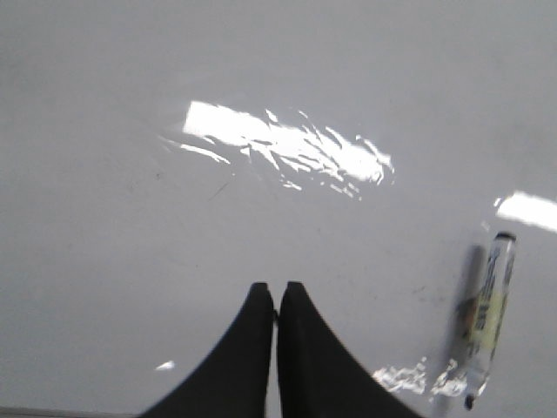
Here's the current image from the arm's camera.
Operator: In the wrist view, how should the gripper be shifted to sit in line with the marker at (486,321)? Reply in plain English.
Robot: Adjust 14.4 centimeters right and 11.5 centimeters down.
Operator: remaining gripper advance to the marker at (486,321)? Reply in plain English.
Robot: The marker at (486,321) is 14.7 centimeters ahead.
